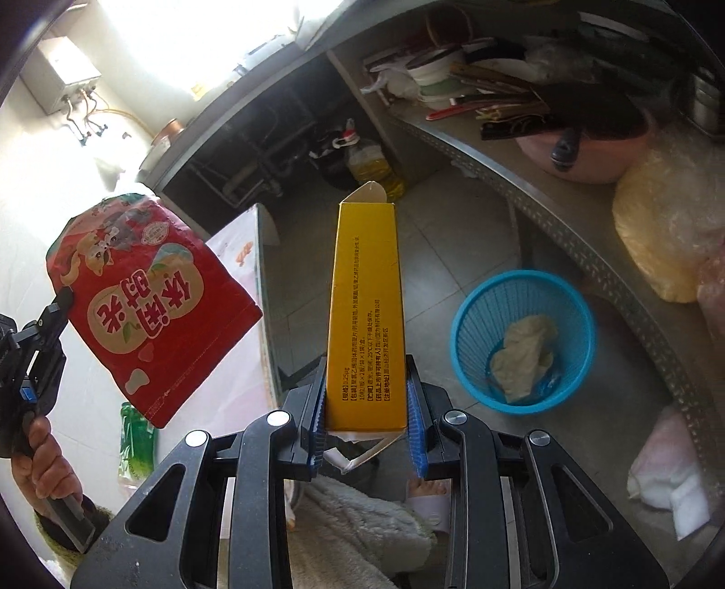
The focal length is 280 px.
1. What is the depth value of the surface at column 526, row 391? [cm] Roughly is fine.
about 48 centimetres
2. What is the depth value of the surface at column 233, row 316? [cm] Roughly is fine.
about 19 centimetres
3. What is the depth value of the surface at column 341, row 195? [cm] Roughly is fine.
about 134 centimetres
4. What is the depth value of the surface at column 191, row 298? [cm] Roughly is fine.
about 17 centimetres
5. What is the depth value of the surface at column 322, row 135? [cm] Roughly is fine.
about 120 centimetres
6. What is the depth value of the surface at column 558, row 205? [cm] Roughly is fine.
about 32 centimetres
